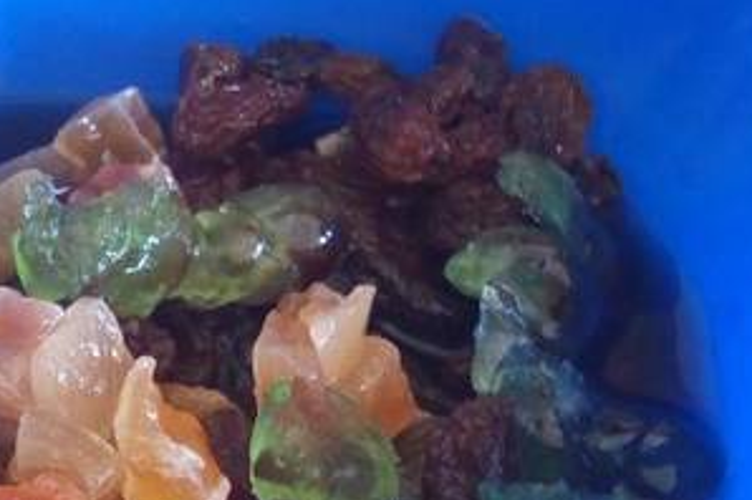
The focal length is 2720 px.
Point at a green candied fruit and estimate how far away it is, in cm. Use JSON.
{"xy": [107, 246], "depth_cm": 26.9}
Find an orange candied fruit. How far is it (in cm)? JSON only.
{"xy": [165, 450], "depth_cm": 25.2}
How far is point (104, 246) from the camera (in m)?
0.269
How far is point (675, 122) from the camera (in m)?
0.292
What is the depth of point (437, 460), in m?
0.259
